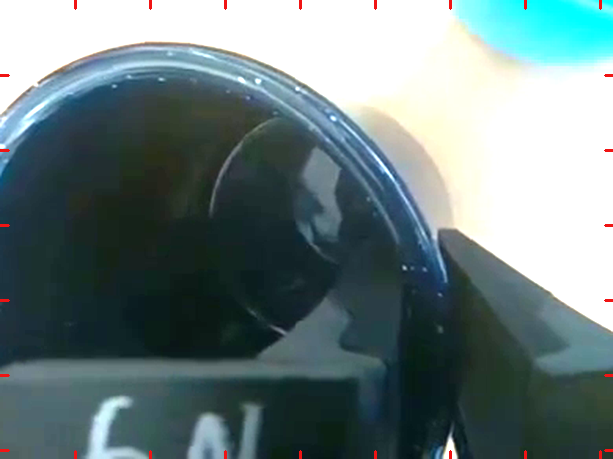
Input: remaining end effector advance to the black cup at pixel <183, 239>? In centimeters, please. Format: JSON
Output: {"value_cm": 3.7}
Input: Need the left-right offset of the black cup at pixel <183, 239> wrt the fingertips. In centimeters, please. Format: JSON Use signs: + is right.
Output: {"right_cm": -6.5}
